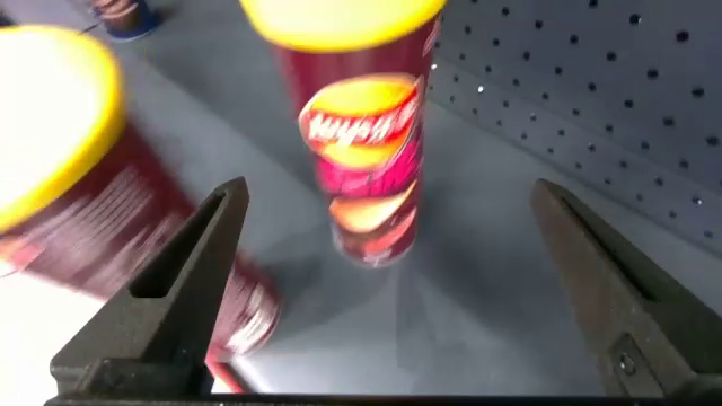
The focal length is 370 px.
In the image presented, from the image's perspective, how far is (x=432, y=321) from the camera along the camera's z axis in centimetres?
24.8

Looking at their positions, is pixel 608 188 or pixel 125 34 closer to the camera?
pixel 608 188

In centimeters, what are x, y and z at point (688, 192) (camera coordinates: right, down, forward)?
(22.7, -0.6, 25.3)

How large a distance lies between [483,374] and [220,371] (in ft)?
0.56

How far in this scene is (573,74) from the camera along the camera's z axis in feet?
0.83

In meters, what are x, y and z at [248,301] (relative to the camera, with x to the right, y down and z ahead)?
(-0.063, 0.057, 0.211)

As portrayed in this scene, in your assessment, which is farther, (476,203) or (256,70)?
(256,70)

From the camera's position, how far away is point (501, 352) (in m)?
0.24

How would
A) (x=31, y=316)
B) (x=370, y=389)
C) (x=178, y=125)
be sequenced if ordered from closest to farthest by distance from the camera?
(x=370, y=389) → (x=31, y=316) → (x=178, y=125)

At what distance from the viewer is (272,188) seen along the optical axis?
1.030ft

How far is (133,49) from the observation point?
422mm

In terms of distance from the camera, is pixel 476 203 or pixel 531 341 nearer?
pixel 531 341

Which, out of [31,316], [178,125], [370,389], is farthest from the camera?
[178,125]

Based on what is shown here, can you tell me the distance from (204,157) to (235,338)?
0.18m

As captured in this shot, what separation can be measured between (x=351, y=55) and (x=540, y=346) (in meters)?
0.22

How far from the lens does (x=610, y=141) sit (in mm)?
267

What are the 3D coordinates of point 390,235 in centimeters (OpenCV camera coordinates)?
(2.0, 2.1, 22.8)

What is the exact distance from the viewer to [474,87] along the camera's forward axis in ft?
1.04

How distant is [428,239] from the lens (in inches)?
10.96

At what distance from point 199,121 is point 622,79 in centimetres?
34.6

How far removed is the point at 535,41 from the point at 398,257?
0.18 metres

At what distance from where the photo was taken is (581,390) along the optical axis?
0.737 ft

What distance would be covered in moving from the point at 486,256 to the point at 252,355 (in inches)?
6.98
